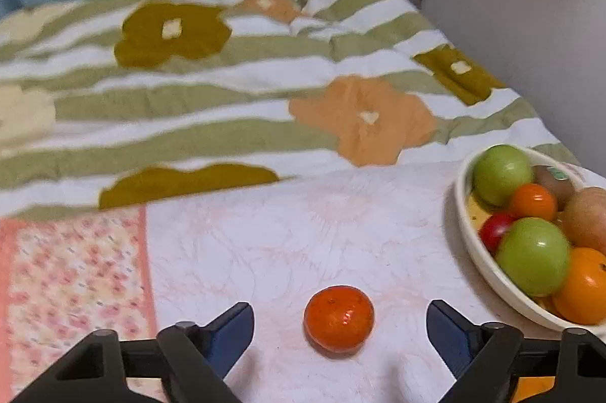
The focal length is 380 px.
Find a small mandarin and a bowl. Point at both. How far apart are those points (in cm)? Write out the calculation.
Small mandarin: pixel (340, 319), depth ≈ 19.5 cm
Bowl: pixel (464, 226), depth ≈ 25.6 cm
Gap in the image plane ≈ 10.0 cm
Depth gap = 25.6 − 19.5 = 6.1 cm
Total distance = √(gap in the image plane² + depth gap²) = √(10.0² + 6.1²) = 11.7 cm
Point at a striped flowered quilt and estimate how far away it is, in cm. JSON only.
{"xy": [197, 85], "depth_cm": 61.2}
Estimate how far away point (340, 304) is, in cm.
19.9
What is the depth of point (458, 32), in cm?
117.8
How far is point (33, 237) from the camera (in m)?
0.203
